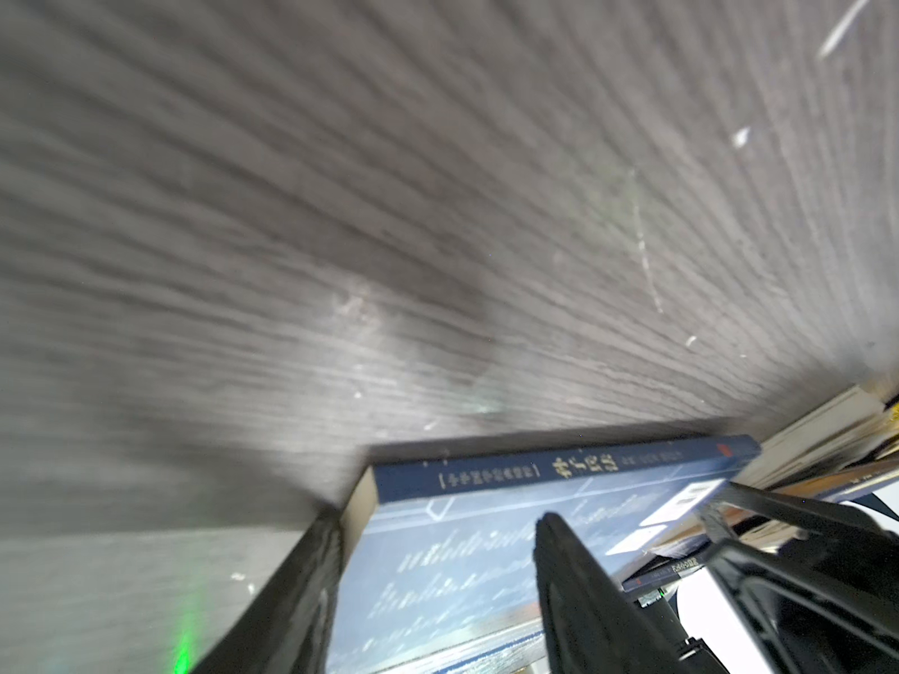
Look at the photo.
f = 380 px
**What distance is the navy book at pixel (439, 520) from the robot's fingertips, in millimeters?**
7 millimeters

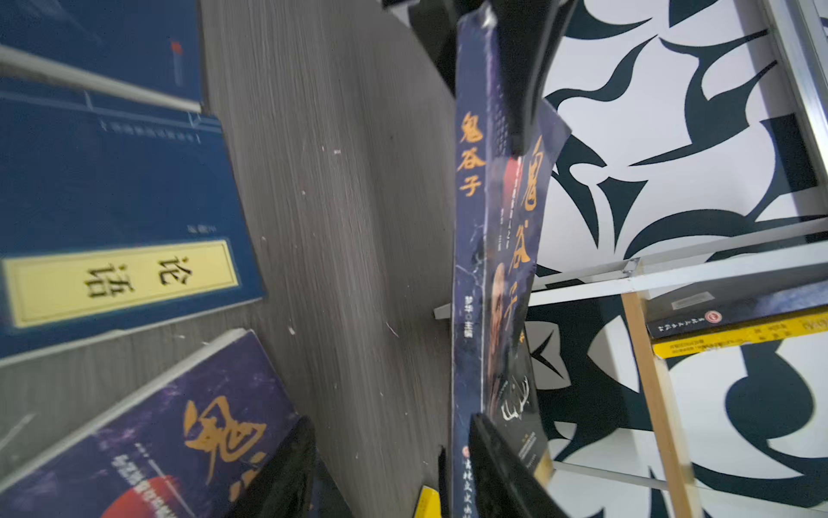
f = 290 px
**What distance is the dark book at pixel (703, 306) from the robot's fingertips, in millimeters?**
265 millimeters

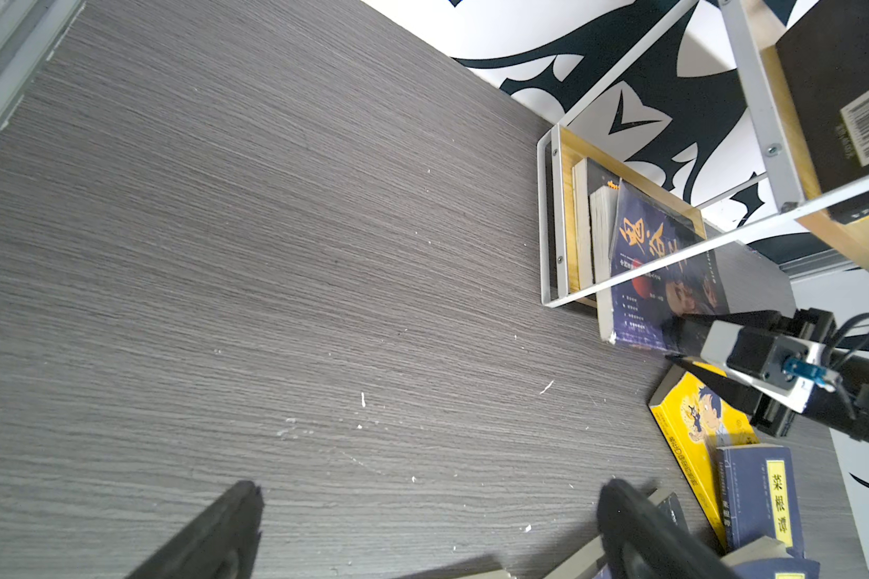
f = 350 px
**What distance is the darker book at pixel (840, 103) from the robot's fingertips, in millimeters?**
327 millimeters

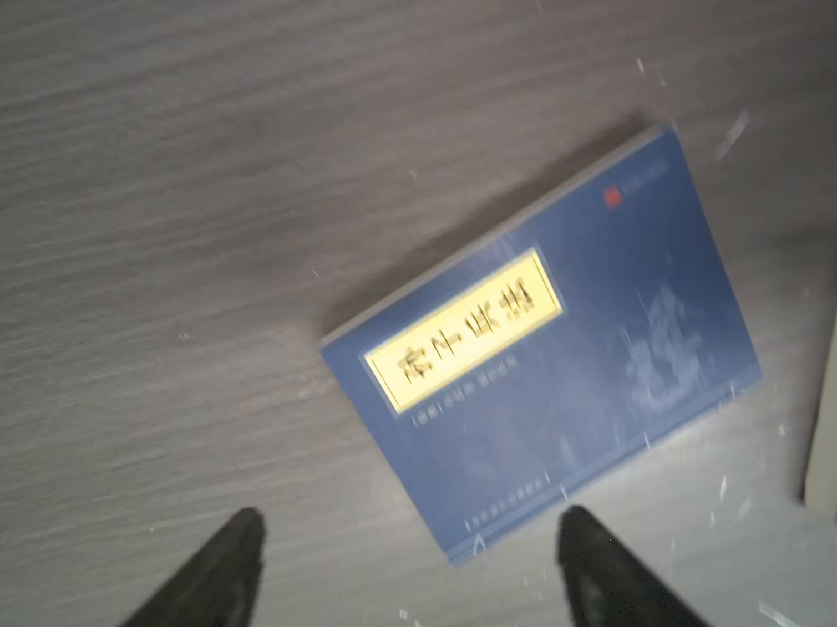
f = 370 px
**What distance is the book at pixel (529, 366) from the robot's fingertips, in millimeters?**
111 millimeters

